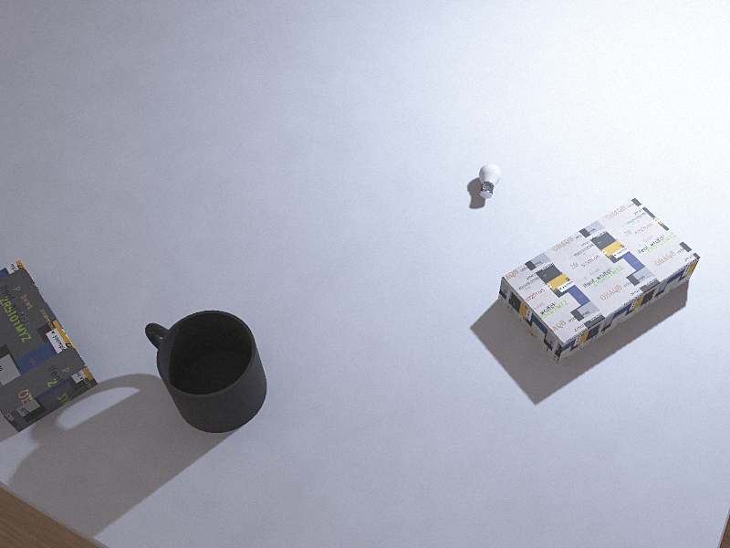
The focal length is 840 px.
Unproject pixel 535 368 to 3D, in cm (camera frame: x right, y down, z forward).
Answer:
(16.7, 9.3, 81.9)

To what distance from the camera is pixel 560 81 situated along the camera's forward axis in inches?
40.95

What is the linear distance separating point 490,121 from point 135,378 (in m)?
0.507

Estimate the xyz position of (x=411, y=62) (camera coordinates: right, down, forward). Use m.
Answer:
(0.059, -0.271, 1.071)

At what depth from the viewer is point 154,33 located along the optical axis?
1123 mm

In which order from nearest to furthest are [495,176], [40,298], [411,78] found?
1. [40,298]
2. [495,176]
3. [411,78]

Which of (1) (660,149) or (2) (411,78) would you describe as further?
(2) (411,78)

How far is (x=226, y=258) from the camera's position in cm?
90.8

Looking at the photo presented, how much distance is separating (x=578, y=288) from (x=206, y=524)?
415 mm

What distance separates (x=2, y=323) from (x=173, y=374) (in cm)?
18.4

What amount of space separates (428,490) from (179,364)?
0.874 ft

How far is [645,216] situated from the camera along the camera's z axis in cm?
86.7

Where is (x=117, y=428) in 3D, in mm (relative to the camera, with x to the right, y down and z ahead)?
(-237, 148, 801)

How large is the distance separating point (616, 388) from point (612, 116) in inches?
14.34

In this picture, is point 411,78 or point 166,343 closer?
point 166,343

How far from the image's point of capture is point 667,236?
2.796 ft

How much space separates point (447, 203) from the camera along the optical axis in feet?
3.081

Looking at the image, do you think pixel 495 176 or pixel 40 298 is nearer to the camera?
pixel 40 298

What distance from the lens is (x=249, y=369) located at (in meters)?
0.745

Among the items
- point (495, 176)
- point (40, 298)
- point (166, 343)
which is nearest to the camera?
point (166, 343)

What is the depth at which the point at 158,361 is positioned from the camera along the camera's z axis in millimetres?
753

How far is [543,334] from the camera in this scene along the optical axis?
0.815 meters

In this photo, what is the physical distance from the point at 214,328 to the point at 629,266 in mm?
413
